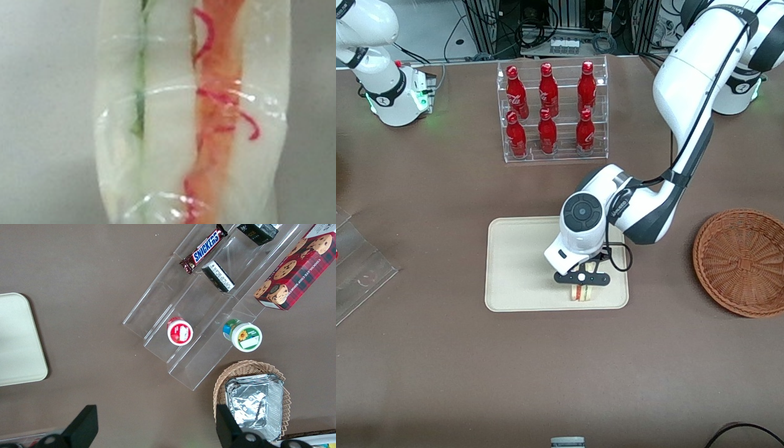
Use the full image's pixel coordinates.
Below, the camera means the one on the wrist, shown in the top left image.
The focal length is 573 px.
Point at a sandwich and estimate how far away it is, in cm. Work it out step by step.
Pixel: (195, 96)
Edge pixels: (93, 115), (286, 115)
Apparent span = 286 - 93 = 193 px
Physical span ~ 4.7 cm
Distance from the camera = focal length * physical span / apparent span = 573 * 4.7 / 193 = 14.0 cm
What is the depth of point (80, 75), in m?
0.205
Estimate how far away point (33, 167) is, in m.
0.213
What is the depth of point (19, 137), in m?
0.210
